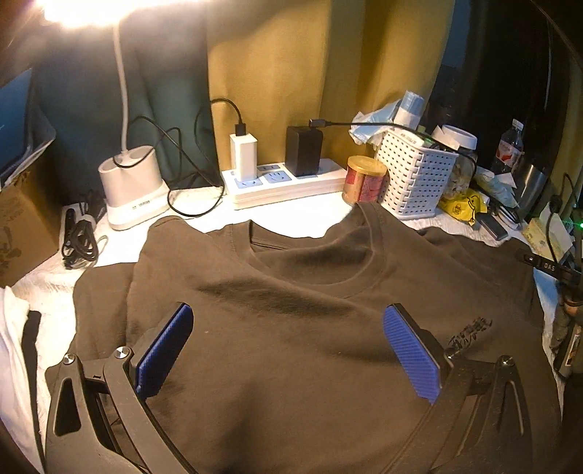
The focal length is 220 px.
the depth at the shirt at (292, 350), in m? about 0.159 meters
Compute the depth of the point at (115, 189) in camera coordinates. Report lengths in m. about 0.236 meters
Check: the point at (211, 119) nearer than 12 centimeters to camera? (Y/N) N
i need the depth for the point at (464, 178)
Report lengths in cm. about 27.6 centimeters
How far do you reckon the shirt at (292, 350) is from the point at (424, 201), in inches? about 10.9 inches
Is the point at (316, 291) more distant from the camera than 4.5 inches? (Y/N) Y
